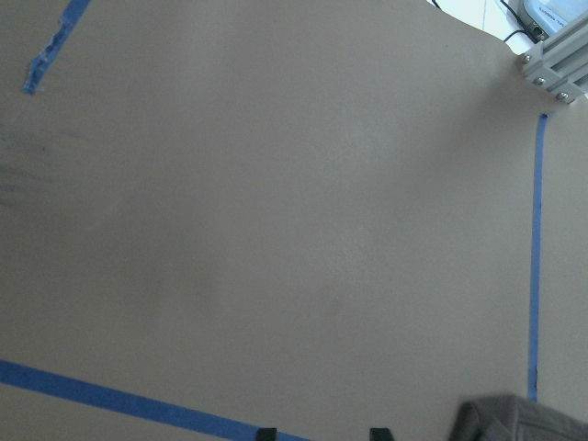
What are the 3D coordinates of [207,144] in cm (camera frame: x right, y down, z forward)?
(-5.7, -5.1, 28.1)

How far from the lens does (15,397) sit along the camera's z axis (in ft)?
0.671

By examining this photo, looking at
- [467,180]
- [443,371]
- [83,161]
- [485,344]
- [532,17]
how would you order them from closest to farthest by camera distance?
1. [83,161]
2. [443,371]
3. [485,344]
4. [467,180]
5. [532,17]

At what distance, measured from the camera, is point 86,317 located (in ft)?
0.742

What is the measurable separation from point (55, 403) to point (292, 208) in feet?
0.570

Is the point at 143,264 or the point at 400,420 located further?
the point at 400,420

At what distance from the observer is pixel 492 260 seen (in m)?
0.349

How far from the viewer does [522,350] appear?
1.095 feet

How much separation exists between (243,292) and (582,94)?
400 millimetres

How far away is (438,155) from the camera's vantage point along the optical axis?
35.8 cm

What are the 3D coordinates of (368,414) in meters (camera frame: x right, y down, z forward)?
(0.047, 0.121, 0.270)

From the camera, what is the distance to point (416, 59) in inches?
15.00

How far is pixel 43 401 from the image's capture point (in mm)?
208

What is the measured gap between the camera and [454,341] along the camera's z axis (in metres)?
0.312

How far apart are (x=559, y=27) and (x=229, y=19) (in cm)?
55.4

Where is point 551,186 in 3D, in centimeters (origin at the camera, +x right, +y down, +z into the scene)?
(24.4, -3.5, 40.4)

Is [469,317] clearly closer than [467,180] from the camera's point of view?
Yes

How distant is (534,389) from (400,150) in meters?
0.212

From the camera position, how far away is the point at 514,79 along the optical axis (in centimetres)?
42.7

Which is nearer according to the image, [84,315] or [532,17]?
[84,315]

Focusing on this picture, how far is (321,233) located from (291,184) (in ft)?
0.131

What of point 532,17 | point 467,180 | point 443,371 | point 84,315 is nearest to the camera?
point 84,315

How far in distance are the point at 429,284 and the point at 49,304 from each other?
247 millimetres
